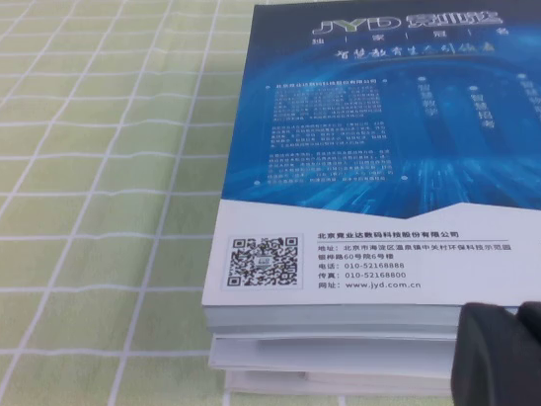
The surface at (337, 53) is how far from the camera (centimeters)? Just the number.
37.7
quick check: the surface at (4, 154) or the surface at (439, 97) closer to cam?
surface at (439, 97)
What's the depth of the surface at (198, 370) in this frame (centimeters)? Just the number.
26.7
How far is the surface at (367, 83) from me, looking through this camera (centimeters)? Just the number.
34.5
I want to know how far the surface at (25, 40) is from the camera. In centimeters, please. Just the number.
56.8
If I'm looking through this camera, how far away is the surface at (484, 188) (centimeters)? Just the number.
26.4
